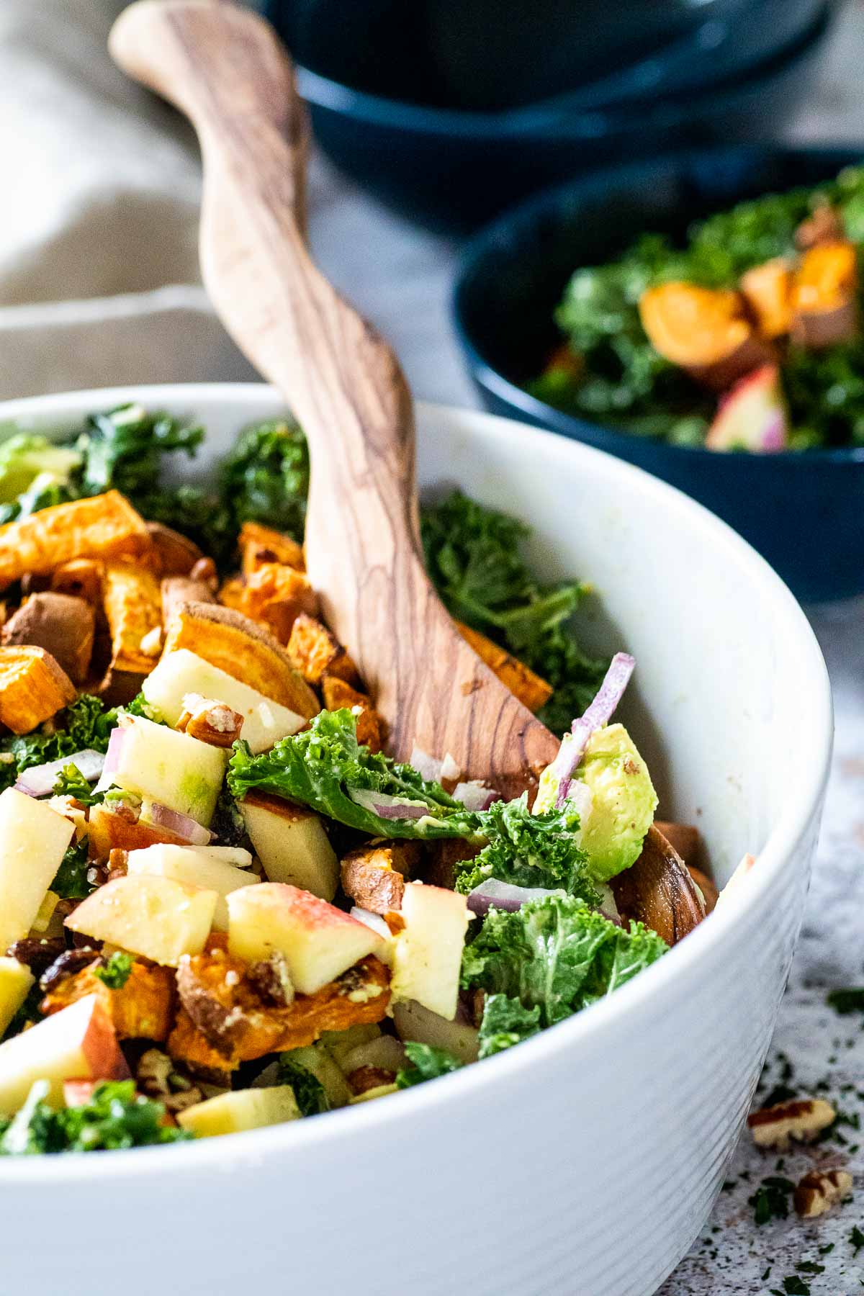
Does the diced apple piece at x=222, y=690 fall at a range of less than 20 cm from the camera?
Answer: No.
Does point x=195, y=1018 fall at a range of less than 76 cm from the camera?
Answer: Yes.
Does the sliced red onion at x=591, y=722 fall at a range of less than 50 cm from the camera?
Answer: Yes.
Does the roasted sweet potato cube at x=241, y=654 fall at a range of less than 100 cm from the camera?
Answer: Yes.
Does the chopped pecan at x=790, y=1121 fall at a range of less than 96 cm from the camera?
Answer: Yes.
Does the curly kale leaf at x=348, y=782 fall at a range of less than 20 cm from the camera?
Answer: No.
